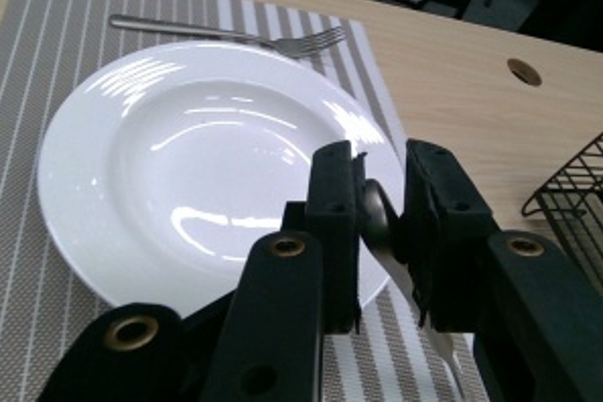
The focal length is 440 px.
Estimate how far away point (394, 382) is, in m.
0.248
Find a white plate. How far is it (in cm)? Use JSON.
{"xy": [189, 132], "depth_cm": 29.3}
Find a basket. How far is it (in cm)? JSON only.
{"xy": [589, 199], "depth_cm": 42.2}
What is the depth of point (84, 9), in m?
0.339
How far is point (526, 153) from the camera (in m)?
0.433
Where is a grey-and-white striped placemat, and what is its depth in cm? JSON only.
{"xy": [3, 305], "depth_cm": 20.4}
